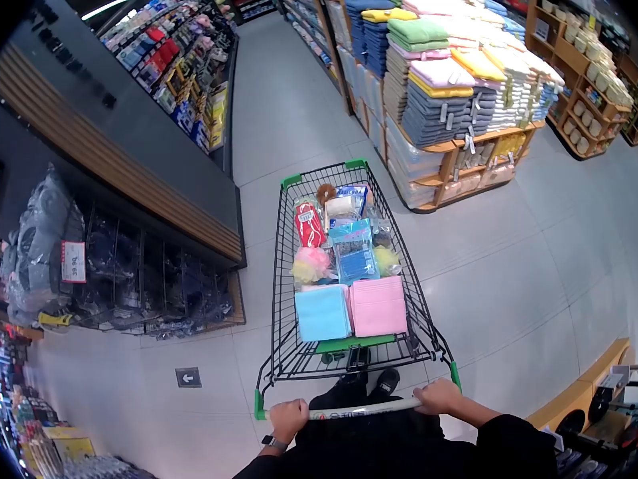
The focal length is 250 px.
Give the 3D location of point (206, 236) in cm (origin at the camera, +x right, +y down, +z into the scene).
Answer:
(-66.0, -2.2, 134.1)

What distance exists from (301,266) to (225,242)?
2.878 feet

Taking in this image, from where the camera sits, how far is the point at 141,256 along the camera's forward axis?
2.899 ft

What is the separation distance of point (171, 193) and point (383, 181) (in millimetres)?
1397

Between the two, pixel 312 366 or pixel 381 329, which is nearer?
pixel 381 329

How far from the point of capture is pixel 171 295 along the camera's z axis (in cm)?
104.3

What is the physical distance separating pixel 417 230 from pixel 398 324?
35.71 inches

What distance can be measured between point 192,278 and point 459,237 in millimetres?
1678

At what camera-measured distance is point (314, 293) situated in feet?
2.75

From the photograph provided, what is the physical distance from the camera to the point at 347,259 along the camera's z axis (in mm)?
855

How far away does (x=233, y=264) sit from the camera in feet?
5.33

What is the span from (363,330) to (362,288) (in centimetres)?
13.9

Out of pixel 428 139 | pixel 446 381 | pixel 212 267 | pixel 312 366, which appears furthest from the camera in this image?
pixel 212 267

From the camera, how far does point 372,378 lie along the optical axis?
1.20 meters

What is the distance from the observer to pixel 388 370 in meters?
1.24

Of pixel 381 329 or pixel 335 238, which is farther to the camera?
pixel 335 238

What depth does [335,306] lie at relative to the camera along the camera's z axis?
0.81 metres

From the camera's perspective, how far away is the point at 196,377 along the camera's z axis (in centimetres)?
161.6

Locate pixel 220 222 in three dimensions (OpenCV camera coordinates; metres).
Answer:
(-0.676, -0.122, 1.590)

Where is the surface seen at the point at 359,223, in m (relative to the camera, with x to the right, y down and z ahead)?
(0.146, -0.057, 0.877)

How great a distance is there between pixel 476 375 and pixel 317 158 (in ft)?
6.45

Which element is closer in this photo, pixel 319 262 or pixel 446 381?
pixel 446 381

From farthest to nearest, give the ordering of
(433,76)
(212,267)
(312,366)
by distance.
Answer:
1. (212,267)
2. (312,366)
3. (433,76)
